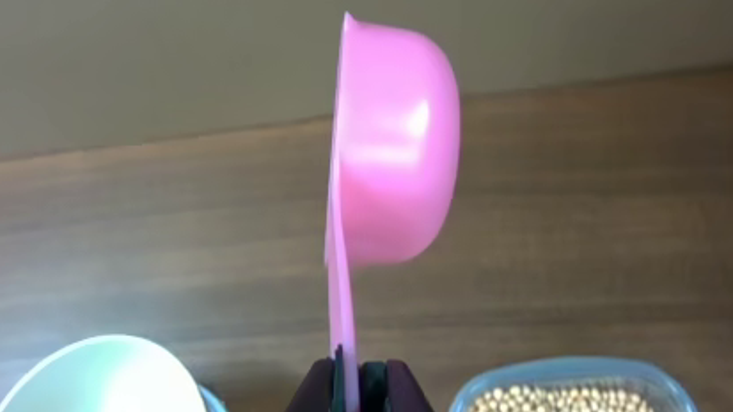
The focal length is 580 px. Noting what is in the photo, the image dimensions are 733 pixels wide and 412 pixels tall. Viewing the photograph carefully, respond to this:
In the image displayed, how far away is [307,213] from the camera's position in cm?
56.4

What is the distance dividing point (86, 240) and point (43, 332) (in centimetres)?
9.6

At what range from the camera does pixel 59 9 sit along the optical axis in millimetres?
464

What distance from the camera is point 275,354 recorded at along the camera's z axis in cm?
50.4

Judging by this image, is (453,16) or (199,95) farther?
(199,95)

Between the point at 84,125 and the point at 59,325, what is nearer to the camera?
the point at 59,325

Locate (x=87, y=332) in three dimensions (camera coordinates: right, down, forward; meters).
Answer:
(-0.261, 0.118, 0.540)

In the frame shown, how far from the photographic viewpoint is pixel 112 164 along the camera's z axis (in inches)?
24.80

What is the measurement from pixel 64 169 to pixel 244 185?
8.58 inches

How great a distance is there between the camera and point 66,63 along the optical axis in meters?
0.52

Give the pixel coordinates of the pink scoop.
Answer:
(394, 134)

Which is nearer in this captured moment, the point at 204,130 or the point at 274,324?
the point at 274,324

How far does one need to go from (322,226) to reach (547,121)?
0.811 ft

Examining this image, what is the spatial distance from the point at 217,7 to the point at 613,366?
1.334 ft

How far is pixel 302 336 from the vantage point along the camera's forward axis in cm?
50.7

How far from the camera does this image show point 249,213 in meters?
0.57

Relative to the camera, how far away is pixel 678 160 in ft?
1.75

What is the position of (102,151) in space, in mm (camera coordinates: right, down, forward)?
(-298, -61, 642)
